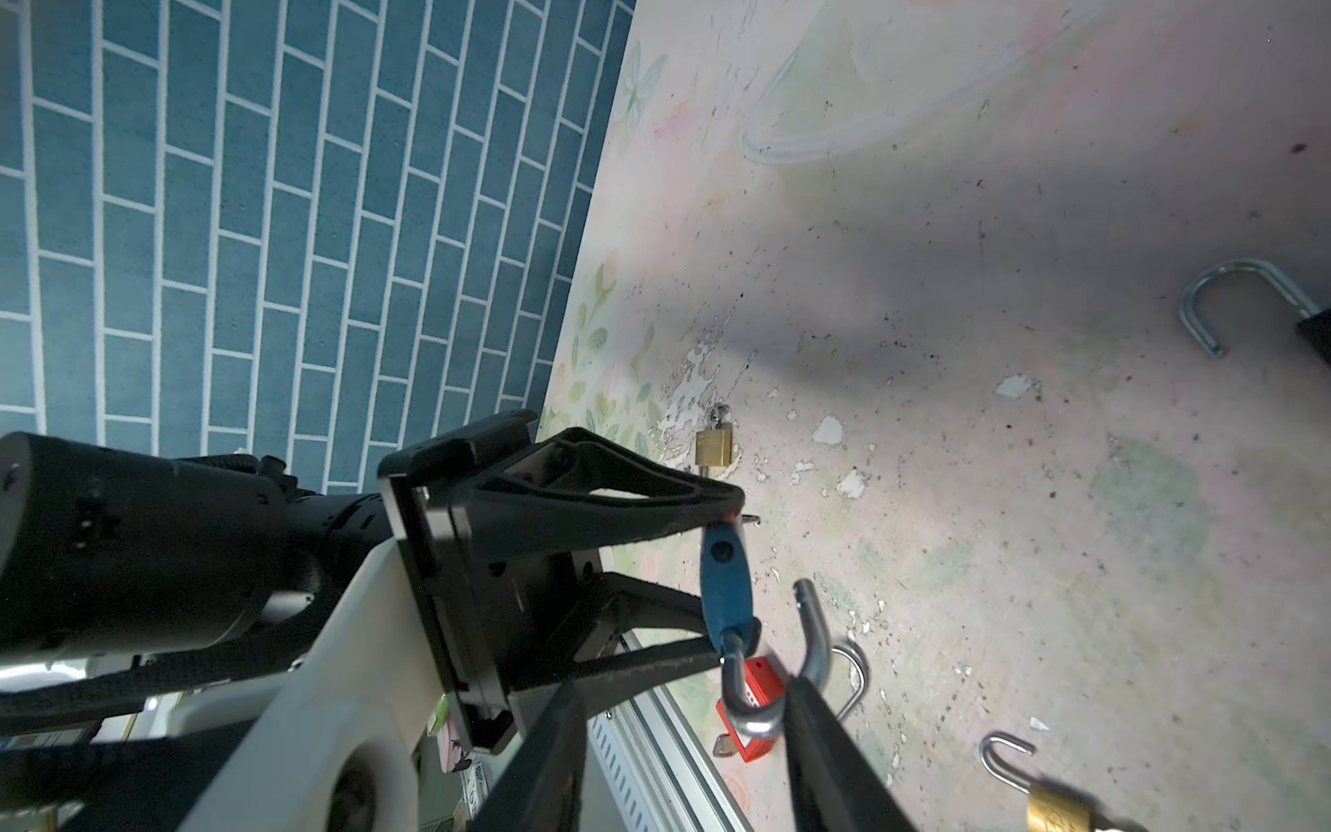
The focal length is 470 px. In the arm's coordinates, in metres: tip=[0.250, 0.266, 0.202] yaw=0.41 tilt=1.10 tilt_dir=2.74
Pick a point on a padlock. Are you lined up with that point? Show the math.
Padlock: at (714, 448)
Spot straight below the gripper: (1024, 621)
Gap right in the picture ~ -0.189 m
Gap up in the picture ~ 0.104 m
Picture right, in the arm's axes = (cos(yaw), sin(yaw)) = (cos(0.41), sin(0.41)) = (0.917, 0.399)
Picture up, in the arm's axes = (-sin(yaw), cos(yaw)) = (-0.399, 0.917)
Move = gap right * picture right + gap up * picture up = -0.189 * (0.917, 0.399) + 0.104 * (-0.399, 0.917) = (-0.215, 0.020) m
New position = tip + move = (0.250, 0.266) + (-0.215, 0.020) = (0.035, 0.286) m
Distance to move = sqrt((-0.215)**2 + 0.020**2) = 0.216 m
Lined up (within 0.02 m)? 0.216 >= 0.02, so no
